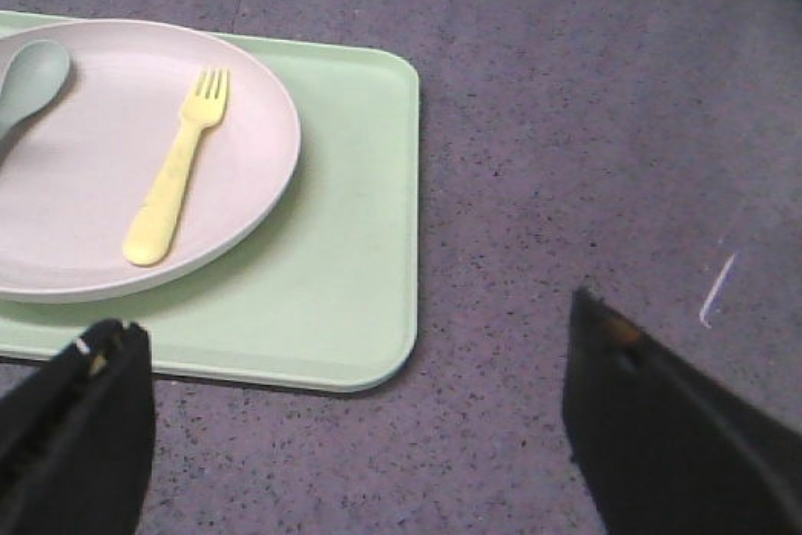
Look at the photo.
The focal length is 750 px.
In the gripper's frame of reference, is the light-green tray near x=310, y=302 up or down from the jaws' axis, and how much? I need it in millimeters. 123 down
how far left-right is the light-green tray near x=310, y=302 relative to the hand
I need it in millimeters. 18 to the left
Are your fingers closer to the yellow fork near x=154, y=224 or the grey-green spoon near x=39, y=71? yellow fork
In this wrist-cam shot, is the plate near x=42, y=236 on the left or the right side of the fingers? left
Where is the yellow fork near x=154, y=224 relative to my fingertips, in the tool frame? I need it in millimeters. 102 to the left; 99 down; 262 forward
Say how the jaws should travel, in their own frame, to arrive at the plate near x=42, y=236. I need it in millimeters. 158 to the left; 103 down; 254 forward
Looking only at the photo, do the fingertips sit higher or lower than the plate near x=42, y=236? lower
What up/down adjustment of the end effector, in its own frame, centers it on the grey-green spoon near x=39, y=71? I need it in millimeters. 41 down
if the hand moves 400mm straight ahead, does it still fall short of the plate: no
